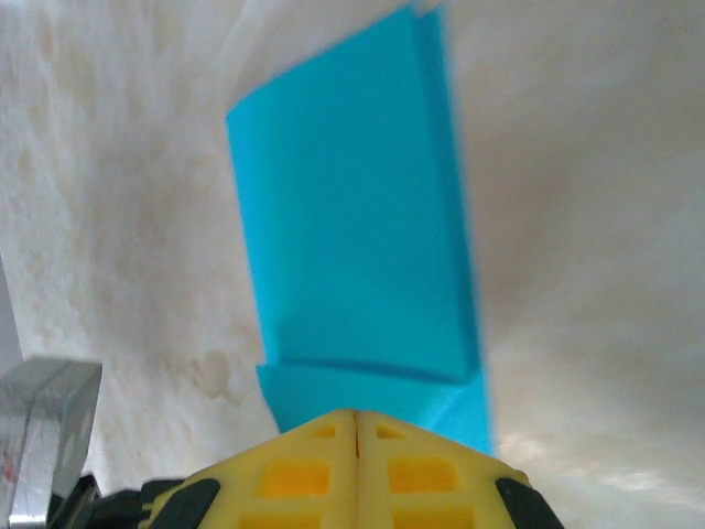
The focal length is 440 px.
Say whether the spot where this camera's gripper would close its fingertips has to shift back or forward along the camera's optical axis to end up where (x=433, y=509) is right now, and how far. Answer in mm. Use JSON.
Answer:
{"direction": "back", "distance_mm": 36}

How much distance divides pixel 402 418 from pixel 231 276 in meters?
0.10

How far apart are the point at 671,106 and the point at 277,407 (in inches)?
6.43

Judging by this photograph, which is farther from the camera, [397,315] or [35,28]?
[35,28]

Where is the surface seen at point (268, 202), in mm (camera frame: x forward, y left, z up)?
(166, 32, 26)

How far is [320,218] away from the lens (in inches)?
5.85

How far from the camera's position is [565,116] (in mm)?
93

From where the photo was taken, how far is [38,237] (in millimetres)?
416

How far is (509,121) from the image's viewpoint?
10.1cm

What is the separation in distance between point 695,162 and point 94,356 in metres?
0.40

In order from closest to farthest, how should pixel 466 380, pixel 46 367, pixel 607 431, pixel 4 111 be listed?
pixel 607 431
pixel 466 380
pixel 46 367
pixel 4 111

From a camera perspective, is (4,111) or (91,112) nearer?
(91,112)

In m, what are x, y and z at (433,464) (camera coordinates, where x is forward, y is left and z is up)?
(0.070, -0.013, -0.032)

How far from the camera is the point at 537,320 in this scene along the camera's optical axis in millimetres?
105

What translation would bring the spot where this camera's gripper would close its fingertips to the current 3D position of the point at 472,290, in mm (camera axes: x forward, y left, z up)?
(22, -31, 30)

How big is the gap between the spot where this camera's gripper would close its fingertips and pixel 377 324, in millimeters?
49

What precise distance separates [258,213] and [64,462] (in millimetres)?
107

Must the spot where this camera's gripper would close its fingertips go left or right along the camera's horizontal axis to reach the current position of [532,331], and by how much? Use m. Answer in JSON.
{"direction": "right", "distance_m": 0.043}

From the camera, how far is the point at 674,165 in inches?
3.22

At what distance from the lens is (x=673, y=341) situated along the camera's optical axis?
0.284 feet

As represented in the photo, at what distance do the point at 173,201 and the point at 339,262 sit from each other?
11.6cm

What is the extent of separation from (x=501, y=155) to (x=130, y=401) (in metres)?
0.31

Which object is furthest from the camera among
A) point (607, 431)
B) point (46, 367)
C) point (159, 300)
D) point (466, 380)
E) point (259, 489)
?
point (159, 300)

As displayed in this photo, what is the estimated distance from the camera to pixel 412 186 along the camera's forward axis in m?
0.12

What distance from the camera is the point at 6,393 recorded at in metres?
0.13

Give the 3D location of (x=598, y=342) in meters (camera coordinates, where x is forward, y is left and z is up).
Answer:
(0.096, -0.055, -0.016)

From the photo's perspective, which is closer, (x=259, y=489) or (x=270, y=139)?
(x=259, y=489)
